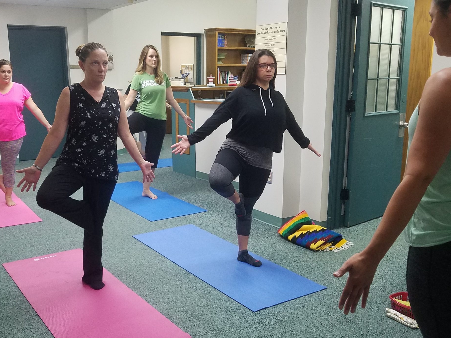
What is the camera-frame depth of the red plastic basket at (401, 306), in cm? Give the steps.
Edge pixels: (404, 291), (411, 318)
Real size parallel to the image plane ≈ 15.4 cm
Size in the image = sqrt((411 - 404)^2 + (318 - 291)^2) = 28 px
Focal length ≈ 480 px
Depth = focal length * real size / size in the image = 480 * 15.4 / 28 = 264.0 cm
